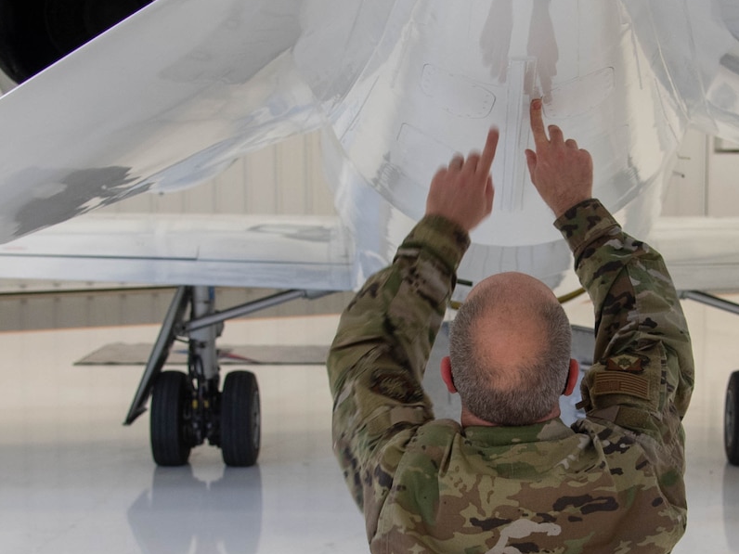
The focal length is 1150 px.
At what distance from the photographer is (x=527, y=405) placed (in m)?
1.84

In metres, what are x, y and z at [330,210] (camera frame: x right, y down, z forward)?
(-0.45, -0.80, 13.75)

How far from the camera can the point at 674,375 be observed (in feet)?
6.83

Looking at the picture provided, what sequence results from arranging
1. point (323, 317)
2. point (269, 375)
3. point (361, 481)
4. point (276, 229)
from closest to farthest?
1. point (361, 481)
2. point (276, 229)
3. point (269, 375)
4. point (323, 317)

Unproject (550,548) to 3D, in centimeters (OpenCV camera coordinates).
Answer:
(29, 43, 182)

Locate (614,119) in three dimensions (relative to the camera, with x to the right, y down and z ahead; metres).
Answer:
(0.63, -0.41, 2.90)

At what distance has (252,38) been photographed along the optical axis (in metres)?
2.47

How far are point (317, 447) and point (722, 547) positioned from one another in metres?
2.68

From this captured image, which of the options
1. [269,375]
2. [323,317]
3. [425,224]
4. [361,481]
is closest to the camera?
[361,481]

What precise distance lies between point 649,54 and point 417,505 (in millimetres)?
1376

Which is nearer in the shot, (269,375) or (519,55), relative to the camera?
(519,55)

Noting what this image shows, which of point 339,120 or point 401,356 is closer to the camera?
point 401,356

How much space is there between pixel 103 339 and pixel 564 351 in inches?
377

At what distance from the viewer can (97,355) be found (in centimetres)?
988

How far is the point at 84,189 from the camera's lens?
2.93 m

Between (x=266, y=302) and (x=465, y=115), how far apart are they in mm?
3418

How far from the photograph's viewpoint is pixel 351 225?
4.09 m

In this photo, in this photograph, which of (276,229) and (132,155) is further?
(276,229)

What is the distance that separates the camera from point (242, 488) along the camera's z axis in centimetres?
600

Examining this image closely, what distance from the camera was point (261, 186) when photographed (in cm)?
1369

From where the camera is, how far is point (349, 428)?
2.06 meters

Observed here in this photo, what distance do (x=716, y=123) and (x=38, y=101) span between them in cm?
187

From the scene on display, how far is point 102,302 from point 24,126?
11.8m
